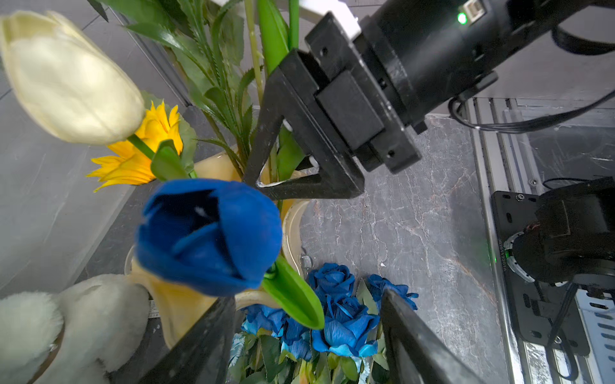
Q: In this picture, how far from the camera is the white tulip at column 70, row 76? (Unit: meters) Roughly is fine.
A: 0.07
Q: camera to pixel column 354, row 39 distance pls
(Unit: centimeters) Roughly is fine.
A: 10
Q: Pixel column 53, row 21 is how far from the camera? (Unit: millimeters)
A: 71
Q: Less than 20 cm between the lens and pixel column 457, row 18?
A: yep
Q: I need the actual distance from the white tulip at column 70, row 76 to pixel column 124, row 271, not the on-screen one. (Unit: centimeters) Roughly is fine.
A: 46
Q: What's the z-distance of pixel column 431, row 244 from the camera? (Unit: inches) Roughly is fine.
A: 14
